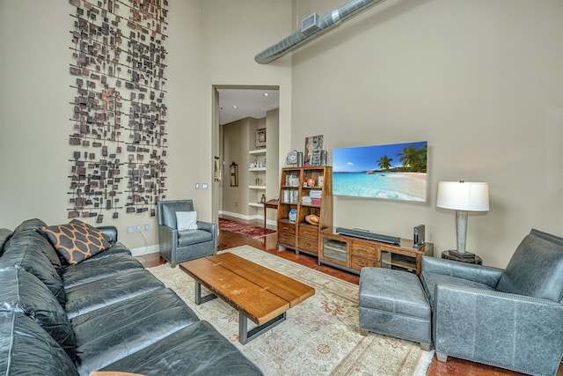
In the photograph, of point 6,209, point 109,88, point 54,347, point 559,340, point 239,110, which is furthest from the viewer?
point 239,110

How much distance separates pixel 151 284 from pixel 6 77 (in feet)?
10.6

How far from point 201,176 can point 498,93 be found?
464cm

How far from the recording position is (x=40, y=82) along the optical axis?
3117 millimetres

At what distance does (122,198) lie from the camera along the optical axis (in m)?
3.86

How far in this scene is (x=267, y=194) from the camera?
706 cm

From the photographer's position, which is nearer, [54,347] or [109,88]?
[54,347]

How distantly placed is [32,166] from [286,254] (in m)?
3.77

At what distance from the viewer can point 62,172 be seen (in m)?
3.30

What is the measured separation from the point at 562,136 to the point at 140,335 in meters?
3.85

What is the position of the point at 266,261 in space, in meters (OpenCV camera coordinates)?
(-0.23, 1.18, 3.85)

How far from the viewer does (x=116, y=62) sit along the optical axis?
147 inches

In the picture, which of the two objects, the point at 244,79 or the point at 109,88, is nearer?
the point at 109,88

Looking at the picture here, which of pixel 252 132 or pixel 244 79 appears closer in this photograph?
pixel 244 79

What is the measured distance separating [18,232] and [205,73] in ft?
12.7

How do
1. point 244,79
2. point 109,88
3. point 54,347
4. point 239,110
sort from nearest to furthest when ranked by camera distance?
point 54,347 < point 109,88 < point 244,79 < point 239,110

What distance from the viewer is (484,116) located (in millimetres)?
2758

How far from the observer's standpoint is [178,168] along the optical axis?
450cm

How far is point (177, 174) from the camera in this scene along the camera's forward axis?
449cm

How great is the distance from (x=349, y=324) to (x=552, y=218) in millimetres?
2257

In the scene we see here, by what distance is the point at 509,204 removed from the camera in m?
2.60

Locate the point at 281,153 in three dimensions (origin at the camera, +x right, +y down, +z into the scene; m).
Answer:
(0.01, -0.71, 5.00)

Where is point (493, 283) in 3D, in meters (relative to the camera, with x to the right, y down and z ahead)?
(1.85, 0.83, 2.10)
